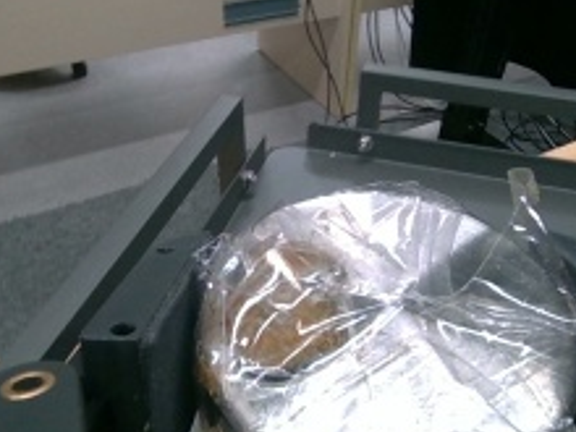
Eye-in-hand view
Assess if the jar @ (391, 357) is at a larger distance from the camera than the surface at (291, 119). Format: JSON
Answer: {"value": false}
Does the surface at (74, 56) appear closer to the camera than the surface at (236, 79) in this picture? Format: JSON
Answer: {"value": true}
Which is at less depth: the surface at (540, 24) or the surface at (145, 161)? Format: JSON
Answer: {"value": "surface at (540, 24)"}
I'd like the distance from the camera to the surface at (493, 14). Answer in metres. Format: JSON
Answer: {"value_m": 1.31}
